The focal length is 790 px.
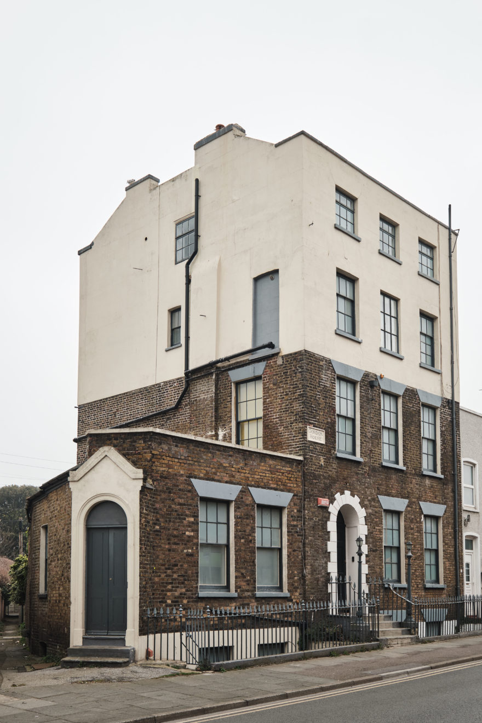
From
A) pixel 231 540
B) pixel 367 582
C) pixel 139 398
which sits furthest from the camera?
pixel 139 398

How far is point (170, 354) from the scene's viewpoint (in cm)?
2531

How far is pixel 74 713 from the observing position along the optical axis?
1118 centimetres

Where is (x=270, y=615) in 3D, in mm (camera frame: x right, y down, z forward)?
(705, 6008, 18688)

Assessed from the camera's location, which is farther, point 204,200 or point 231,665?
point 204,200

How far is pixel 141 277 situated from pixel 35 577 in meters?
10.4

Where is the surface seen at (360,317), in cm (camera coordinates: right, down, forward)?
(358, -132, 2366)

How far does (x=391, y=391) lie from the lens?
24500mm

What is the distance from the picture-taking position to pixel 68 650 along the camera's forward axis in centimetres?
1606

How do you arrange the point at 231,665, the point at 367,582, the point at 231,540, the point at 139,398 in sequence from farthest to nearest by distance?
1. the point at 139,398
2. the point at 367,582
3. the point at 231,540
4. the point at 231,665

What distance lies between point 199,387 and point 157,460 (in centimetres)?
717

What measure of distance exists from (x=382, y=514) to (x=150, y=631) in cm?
957

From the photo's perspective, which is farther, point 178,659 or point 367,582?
point 367,582

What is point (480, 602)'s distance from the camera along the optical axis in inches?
1011

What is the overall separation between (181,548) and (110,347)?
1178 centimetres

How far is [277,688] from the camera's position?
13.3 m

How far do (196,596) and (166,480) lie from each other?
2.70 meters

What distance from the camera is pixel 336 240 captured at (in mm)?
23031

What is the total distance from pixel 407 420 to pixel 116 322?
34.4 ft

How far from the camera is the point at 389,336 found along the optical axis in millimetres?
25234

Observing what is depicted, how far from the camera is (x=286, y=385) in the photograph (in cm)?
2150

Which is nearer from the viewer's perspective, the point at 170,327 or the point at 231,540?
the point at 231,540

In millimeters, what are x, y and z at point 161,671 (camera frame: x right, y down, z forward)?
(-1485, 5780, 14742)
